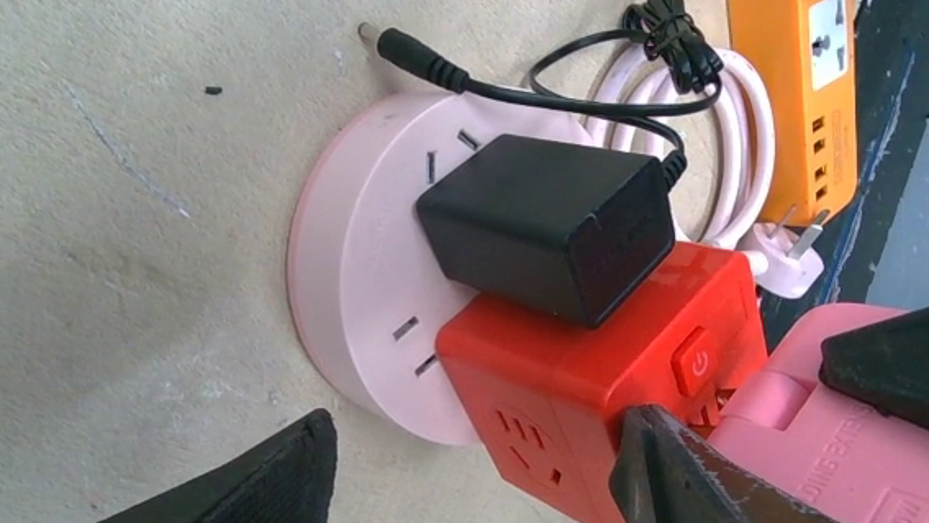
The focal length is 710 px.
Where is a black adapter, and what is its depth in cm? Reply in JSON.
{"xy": [546, 220], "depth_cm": 14.9}
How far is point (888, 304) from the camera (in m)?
0.46
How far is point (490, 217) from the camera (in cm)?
15.7
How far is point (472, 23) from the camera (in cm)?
21.0
